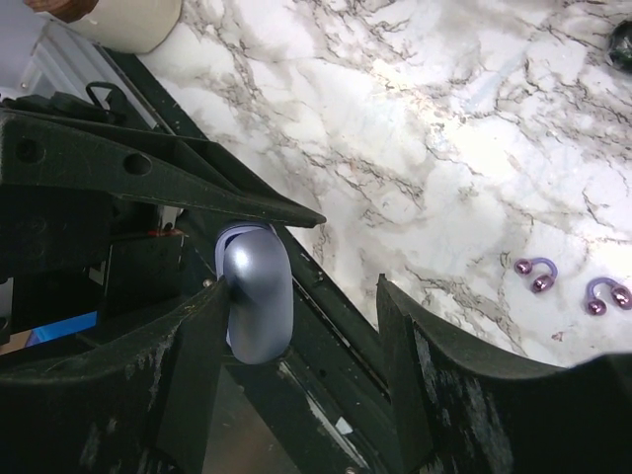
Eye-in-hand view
The arm's lateral step to align the jaws with the purple earbud near (523,267) is 164 millimetres right.
Along where the gripper points, the separation between its tips and the purple earbud near (523,267) is 92 millimetres.
